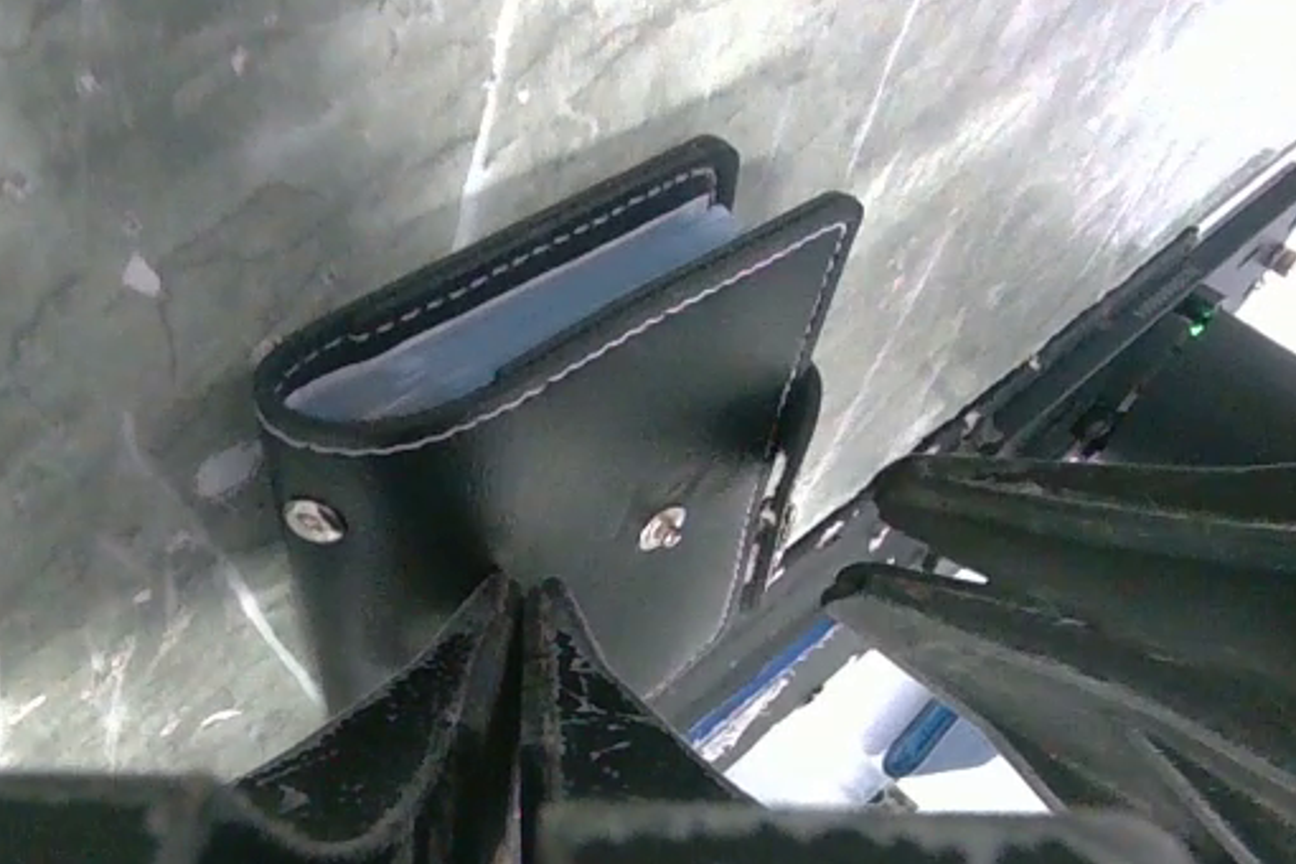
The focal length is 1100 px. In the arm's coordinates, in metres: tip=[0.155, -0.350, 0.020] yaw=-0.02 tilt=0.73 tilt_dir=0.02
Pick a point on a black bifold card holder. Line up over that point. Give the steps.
Black bifold card holder: at (534, 415)
Where the gripper would land: (449, 517)
Error right in the picture ~ -0.001 m
Error up in the picture ~ 0.038 m
Picture right, in the arm's axes = (cos(yaw), sin(yaw)) = (cos(-0.02), sin(-0.02)) = (1.000, -0.020)
Picture up, in the arm's axes = (-sin(yaw), cos(yaw)) = (0.020, 1.000)
Move = error right * picture right + error up * picture up = -0.001 * (1.000, -0.020) + 0.038 * (0.020, 1.000) = (0.000, 0.038) m
Goal = tip + move = (0.155, -0.350) + (0.000, 0.038) = (0.155, -0.312) m
Distance to move = sqrt(0.000**2 + 0.038**2) = 0.038 m
Lined up before the move (within 0.02 m)? 0.038 >= 0.02, so no
